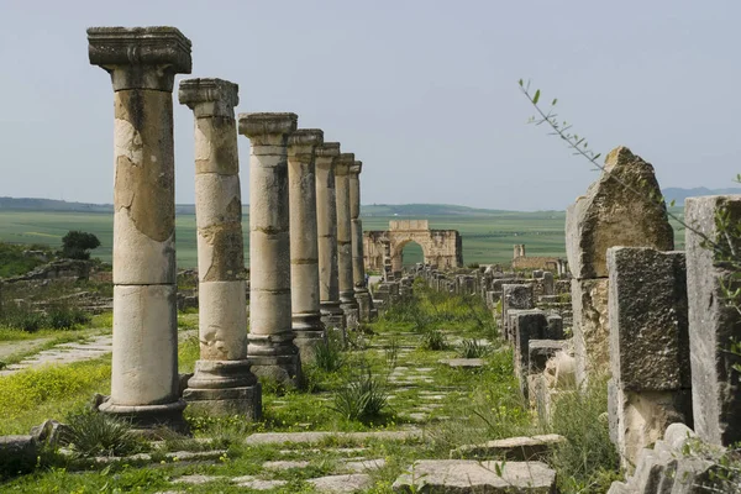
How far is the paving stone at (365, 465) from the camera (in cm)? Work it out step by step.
Opposite edges: (345, 467), (386, 463)
Real size ~ 34.3 cm
Apparent size = sqrt((386 - 345)**2 + (467 - 463)**2) = 41 px
Focal length ~ 990 px
Distance = focal length * real size / apparent size = 990 * 34.3 / 41 = 828.2 cm
